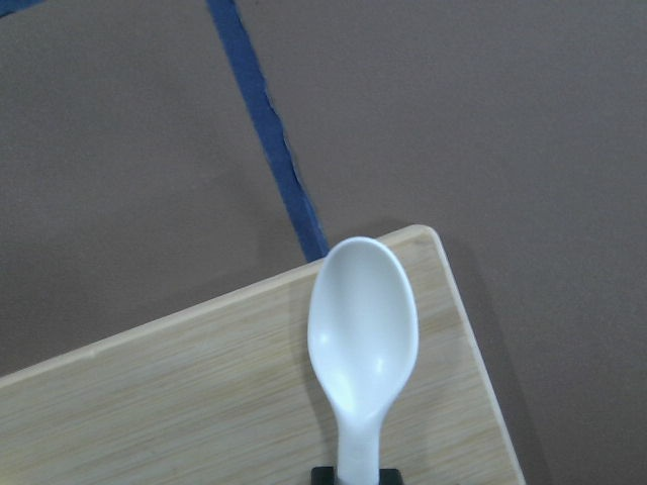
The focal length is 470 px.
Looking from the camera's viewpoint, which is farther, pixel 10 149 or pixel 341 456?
pixel 10 149

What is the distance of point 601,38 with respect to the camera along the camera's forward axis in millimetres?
169

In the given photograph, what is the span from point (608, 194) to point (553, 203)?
0.02 m

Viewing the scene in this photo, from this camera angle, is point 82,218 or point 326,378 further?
point 82,218

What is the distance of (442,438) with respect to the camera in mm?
162

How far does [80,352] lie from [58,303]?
0.078ft

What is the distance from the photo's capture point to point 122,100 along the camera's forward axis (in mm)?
165

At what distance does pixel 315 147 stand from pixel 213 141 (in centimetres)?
3.6

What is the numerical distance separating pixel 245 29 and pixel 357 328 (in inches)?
4.34

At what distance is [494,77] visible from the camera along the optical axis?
0.553 ft

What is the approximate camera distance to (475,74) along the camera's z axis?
168mm

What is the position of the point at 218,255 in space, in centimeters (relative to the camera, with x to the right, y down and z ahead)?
(-3.8, 0.4, 16.9)

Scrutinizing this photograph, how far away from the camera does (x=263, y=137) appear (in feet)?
0.55

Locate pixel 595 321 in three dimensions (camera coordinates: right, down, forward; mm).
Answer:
(101, 29, 175)

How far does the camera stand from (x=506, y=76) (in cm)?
16.9

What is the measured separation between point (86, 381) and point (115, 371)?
0.033 ft

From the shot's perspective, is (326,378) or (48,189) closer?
(326,378)

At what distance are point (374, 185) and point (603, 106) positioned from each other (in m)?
0.09

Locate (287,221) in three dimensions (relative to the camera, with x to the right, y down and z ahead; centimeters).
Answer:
(-1.3, -0.8, 16.9)

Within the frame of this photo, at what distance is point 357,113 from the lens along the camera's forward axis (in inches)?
6.61

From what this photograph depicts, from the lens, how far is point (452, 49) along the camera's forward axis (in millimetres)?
168
